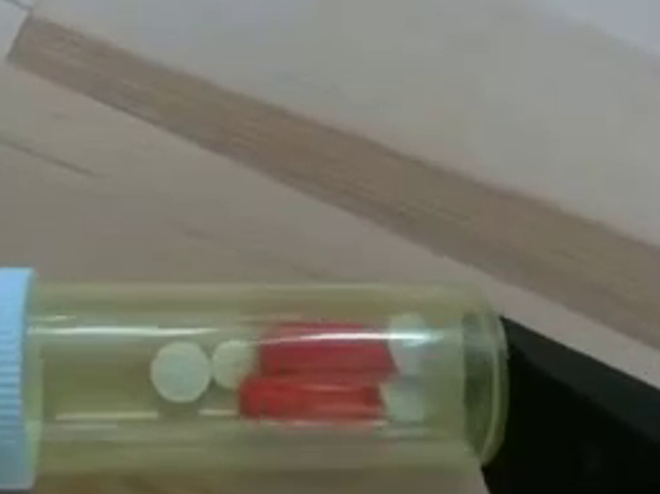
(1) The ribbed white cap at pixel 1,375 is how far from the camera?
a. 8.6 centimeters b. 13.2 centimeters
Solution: a
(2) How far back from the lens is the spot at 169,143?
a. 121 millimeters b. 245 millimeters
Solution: a
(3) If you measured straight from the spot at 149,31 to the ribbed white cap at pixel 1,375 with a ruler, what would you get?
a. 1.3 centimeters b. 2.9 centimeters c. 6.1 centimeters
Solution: c
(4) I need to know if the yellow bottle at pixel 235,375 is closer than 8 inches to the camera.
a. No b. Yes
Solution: b
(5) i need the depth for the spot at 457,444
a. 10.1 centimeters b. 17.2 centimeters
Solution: a
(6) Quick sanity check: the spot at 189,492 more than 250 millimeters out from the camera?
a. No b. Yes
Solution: a
